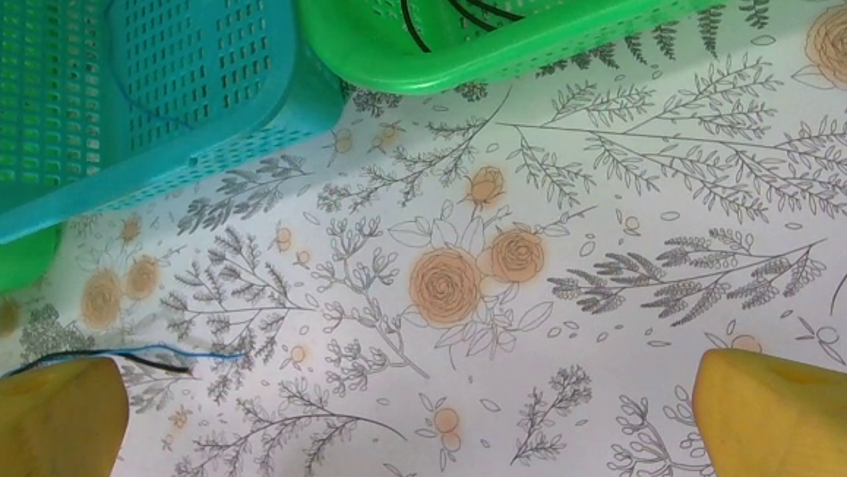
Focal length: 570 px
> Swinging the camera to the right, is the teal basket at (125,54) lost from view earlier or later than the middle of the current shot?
Earlier
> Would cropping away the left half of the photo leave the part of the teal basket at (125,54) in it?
No
